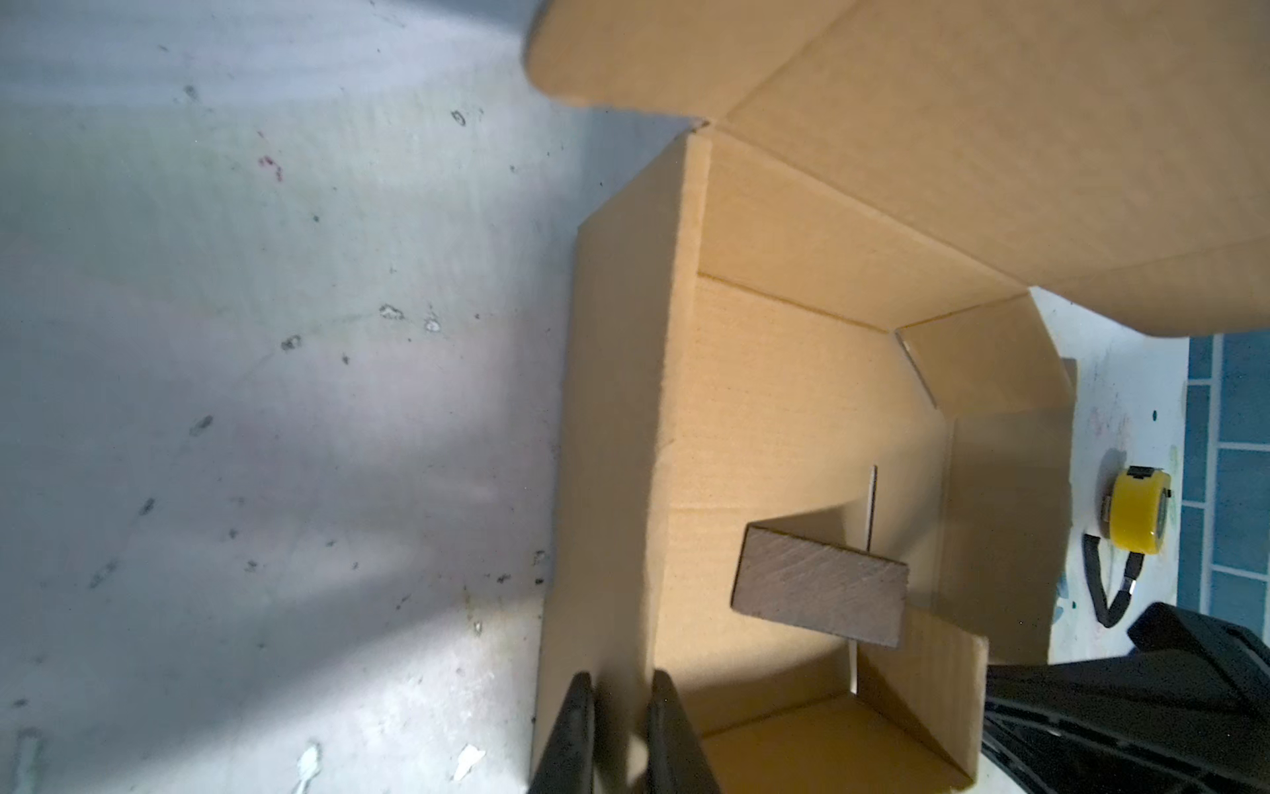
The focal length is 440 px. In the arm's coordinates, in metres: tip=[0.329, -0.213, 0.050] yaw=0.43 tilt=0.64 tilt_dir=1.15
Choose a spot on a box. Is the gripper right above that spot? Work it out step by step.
Box: at (932, 158)
Going straight down, the gripper lands at: (551, 623)
Gap right in the image ≈ 0.040 m
Gap up in the image ≈ 0.095 m
Image right, in the arm's axes = (cos(yaw), sin(yaw)) = (cos(0.43), sin(0.43)) = (0.909, 0.417)
Image up, in the arm's axes = (-sin(yaw), cos(yaw)) = (-0.417, 0.909)
Move = gap right * image right + gap up * image up = 0.040 * (0.909, 0.417) + 0.095 * (-0.417, 0.909) = (-0.003, 0.103) m
New position = tip + move = (0.329, -0.213) + (-0.003, 0.103) = (0.326, -0.110) m
Length of the move = sqrt((-0.003)^2 + 0.103^2) = 0.103 m
Lined up (within 0.02 m)? 0.103 >= 0.02, so no
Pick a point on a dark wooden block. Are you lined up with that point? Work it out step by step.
Dark wooden block: at (804, 583)
Going straight down, the gripper lands at: (551, 623)
Gap right in the image ≈ 0.095 m
Gap up in the image ≈ -0.005 m, after correcting for the viewing angle (in raw pixels, the point is above the landing spot)
Image right, in the arm's axes = (cos(yaw), sin(yaw)) = (cos(0.43), sin(0.43)) = (0.909, 0.417)
Image up, in the arm's axes = (-sin(yaw), cos(yaw)) = (-0.417, 0.909)
Move = gap right * image right + gap up * image up = 0.095 * (0.909, 0.417) + (-0.005) * (-0.417, 0.909) = (0.088, 0.035) m
New position = tip + move = (0.329, -0.213) + (0.088, 0.035) = (0.417, -0.178) m
Length of the move = sqrt(0.088^2 + 0.035^2) = 0.095 m
Lined up (within 0.02 m)? 0.095 >= 0.02, so no
